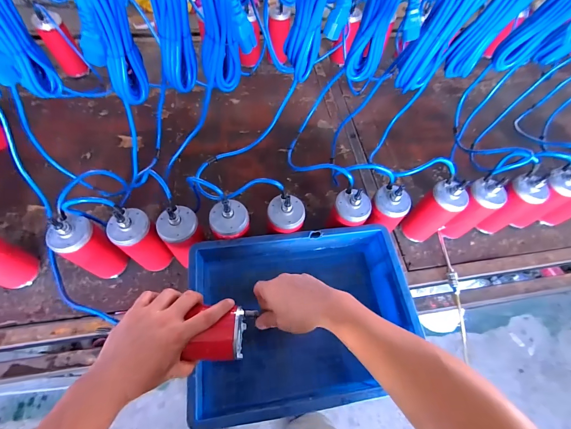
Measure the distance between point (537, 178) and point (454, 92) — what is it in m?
0.555

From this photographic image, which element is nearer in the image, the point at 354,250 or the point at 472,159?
the point at 354,250

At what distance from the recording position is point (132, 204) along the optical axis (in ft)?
2.382

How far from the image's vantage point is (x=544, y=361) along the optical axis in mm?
1373

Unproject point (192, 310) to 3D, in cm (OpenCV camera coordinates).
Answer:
(-14.1, 14.5, 43.2)

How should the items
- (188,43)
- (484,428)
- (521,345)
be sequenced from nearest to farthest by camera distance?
(484,428)
(188,43)
(521,345)

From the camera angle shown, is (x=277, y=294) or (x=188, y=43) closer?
(x=277, y=294)

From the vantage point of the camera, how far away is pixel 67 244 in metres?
0.499

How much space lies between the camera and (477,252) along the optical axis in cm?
73.9

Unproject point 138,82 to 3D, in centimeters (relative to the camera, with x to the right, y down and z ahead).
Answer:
(-25.8, -23.1, 49.7)

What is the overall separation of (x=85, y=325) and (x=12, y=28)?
1.768 feet

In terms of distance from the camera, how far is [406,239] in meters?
0.742

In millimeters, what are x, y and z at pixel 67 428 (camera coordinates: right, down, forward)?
(-218, 213, 283)

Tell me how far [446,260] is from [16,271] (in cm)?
96.8

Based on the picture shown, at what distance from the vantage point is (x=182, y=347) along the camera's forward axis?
38.0cm

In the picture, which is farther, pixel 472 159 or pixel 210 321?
pixel 472 159

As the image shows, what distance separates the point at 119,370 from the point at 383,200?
52.1 cm

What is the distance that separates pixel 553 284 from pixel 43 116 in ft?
4.811

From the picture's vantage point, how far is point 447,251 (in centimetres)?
74.0

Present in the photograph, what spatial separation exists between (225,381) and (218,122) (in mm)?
662

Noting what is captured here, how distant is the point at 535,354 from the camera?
4.562ft

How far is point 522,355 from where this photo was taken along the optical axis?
4.537 ft

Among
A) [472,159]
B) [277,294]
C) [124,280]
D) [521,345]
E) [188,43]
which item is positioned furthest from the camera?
[521,345]
